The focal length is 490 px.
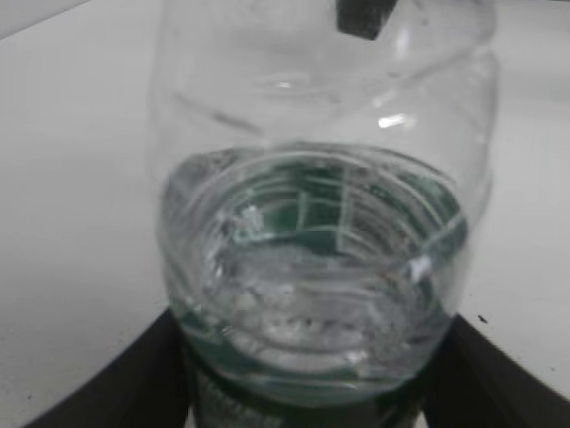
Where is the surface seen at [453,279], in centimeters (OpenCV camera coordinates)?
(6.5, 2.5, 18.8)

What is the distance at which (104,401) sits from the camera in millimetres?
81

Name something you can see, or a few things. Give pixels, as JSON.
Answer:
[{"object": "bottle", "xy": [321, 246]}]

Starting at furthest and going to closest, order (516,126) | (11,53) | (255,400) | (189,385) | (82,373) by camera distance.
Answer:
1. (11,53)
2. (516,126)
3. (82,373)
4. (189,385)
5. (255,400)

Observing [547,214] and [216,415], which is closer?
[216,415]

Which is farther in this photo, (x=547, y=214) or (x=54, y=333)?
(x=547, y=214)

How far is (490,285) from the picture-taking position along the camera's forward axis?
18.5 centimetres

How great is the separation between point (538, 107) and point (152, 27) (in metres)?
0.32

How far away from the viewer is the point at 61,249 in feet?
0.69

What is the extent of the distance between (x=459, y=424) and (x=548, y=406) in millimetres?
23

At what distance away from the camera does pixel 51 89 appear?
33.2cm

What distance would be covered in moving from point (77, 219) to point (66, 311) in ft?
0.18

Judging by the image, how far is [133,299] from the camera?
0.613 ft

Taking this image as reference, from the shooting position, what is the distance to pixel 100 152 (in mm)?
269

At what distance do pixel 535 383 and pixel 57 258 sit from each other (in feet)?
0.60

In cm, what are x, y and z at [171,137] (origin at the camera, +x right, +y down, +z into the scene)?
(-6.5, -4.4, 27.9)

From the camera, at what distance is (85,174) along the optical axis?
25.2 cm

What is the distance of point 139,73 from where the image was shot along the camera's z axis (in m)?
0.35
